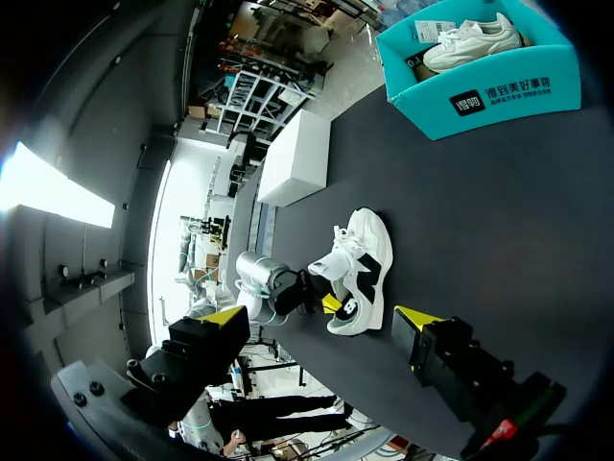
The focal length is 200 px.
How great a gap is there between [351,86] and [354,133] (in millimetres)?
2131

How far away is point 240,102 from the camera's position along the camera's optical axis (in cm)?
304.6

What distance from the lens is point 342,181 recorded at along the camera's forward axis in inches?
24.64

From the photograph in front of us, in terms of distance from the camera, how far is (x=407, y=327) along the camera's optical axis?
84 mm

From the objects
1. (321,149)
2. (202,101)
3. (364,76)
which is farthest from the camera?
(202,101)

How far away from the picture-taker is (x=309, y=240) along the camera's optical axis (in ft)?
2.435

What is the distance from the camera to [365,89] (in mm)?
1802

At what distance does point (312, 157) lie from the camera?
2.195 feet

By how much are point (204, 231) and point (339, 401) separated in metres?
2.025

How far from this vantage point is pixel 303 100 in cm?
304.8

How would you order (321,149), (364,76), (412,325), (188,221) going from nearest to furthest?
(412,325), (321,149), (188,221), (364,76)

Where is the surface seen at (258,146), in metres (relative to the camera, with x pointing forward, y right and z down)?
(3.497, -1.213, -1.741)

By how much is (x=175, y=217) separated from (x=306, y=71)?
3996mm

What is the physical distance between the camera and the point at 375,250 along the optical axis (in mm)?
415

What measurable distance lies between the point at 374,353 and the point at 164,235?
4.743 metres

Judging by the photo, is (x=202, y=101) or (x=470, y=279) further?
(x=202, y=101)

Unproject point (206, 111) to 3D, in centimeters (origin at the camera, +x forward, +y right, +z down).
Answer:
(349.8, -268.5, -292.0)

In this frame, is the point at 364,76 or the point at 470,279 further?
the point at 364,76

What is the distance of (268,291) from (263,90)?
171.55 inches

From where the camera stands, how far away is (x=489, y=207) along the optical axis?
254 millimetres

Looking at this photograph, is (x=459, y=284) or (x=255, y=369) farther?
(x=255, y=369)

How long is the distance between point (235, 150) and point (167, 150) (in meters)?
2.114

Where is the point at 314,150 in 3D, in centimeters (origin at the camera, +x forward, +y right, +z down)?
(67.5, -2.5, -30.8)
